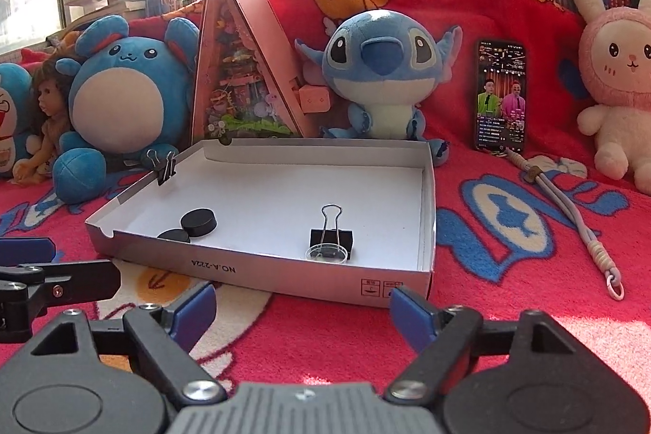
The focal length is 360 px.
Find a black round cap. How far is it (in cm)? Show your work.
Pixel: (198, 222)
Opposite edges: (182, 228), (215, 217)
Size in the image = sqrt((215 - 182)^2 + (228 - 217)^2) = 35 px
Real size ≈ 3.2 cm
Distance from the camera = focal length * real size / size in the image = 360 * 3.2 / 35 = 32.9 cm
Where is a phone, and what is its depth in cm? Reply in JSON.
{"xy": [500, 102], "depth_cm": 42.7}
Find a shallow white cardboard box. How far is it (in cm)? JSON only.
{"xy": [267, 192], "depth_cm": 38.1}
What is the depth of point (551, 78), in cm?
41.0
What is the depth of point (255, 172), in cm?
42.9
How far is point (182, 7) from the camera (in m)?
0.517
